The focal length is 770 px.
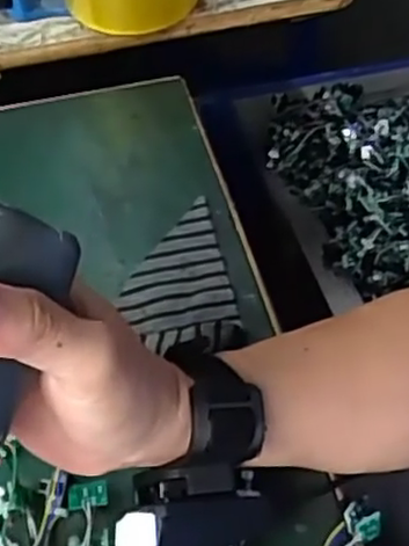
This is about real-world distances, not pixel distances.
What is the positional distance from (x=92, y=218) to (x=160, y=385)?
0.216 metres

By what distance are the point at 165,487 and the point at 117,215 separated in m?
0.216

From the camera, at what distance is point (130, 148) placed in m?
0.528

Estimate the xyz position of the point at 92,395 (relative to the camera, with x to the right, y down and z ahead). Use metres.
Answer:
(-0.039, 0.043, 0.264)

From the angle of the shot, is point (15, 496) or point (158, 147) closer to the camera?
point (15, 496)

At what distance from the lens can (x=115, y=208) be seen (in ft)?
1.630

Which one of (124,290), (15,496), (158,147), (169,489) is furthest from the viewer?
(158,147)

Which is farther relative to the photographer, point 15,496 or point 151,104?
point 151,104

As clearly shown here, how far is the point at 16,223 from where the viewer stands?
9.69 inches

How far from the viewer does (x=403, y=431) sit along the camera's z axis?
377mm

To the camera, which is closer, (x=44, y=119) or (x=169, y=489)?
(x=169, y=489)

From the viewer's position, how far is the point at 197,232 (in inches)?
19.16

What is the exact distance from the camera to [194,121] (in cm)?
55.5

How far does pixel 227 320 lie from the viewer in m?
0.440

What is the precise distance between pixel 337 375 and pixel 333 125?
16.54 inches

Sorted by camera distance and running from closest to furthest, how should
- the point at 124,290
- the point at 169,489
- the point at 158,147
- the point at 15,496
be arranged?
the point at 169,489, the point at 15,496, the point at 124,290, the point at 158,147

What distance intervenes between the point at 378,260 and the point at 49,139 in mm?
296

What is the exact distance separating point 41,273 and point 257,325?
20.9 cm

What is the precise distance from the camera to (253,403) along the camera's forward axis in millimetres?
326

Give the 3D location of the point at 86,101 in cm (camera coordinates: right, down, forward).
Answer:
(-8.6, -12.5, 55.8)

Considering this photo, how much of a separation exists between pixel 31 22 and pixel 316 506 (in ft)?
1.330

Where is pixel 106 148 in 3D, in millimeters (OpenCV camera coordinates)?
(-68, -86, 531)

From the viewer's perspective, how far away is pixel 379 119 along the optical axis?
75.7 cm
